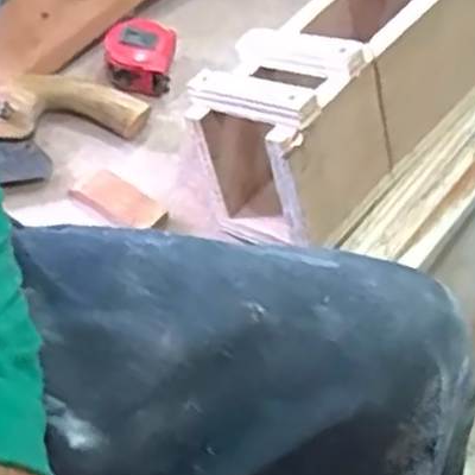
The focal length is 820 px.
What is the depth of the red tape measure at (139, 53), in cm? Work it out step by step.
Edges: (139, 18), (140, 95)
Actual span ~ 7.3 cm
Span in the image = sqrt((140 - 139)**2 + (95 - 18)**2) = 77 px
Distance = focal length * actual span / span in the image = 820 * 7.3 / 77 = 77.7 cm
